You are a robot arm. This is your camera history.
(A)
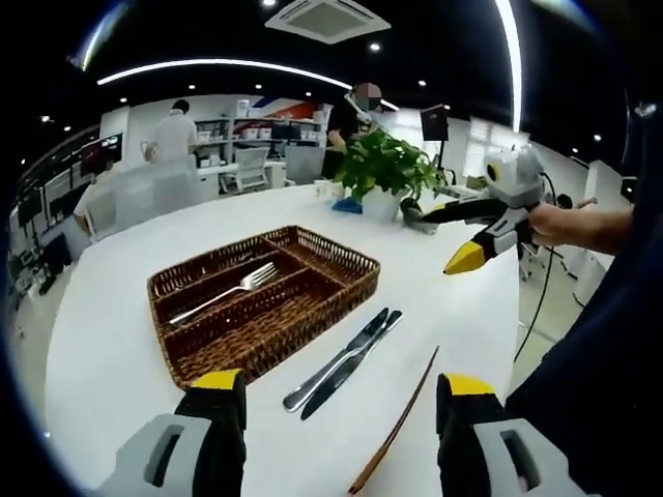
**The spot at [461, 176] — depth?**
approximately 163.3 inches

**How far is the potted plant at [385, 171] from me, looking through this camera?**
approximately 24.1 inches

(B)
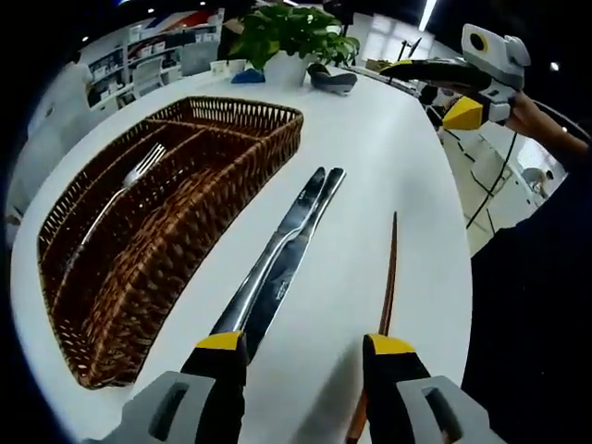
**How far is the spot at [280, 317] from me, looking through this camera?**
approximately 5.1 inches

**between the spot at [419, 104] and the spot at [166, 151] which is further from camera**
the spot at [419, 104]

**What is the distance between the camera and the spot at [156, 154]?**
approximately 6.9 inches

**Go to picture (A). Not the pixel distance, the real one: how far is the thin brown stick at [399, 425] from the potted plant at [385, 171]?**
approximately 24.9 inches

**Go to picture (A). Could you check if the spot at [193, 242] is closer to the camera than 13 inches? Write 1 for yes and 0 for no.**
0

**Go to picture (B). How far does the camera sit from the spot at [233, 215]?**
approximately 6.3 inches

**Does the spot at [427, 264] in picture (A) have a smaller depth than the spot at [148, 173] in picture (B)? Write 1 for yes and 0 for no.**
0

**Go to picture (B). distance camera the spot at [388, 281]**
approximately 6.3 inches

